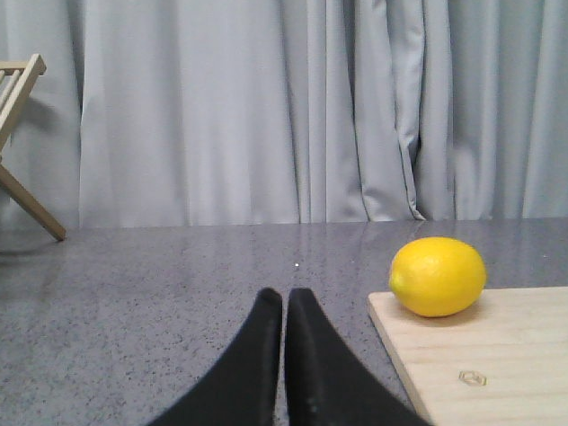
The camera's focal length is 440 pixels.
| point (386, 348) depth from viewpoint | 14.1 inches |
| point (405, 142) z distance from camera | 27.6 inches |
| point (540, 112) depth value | 28.2 inches |
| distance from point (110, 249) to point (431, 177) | 20.2 inches |
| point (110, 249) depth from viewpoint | 25.3 inches |
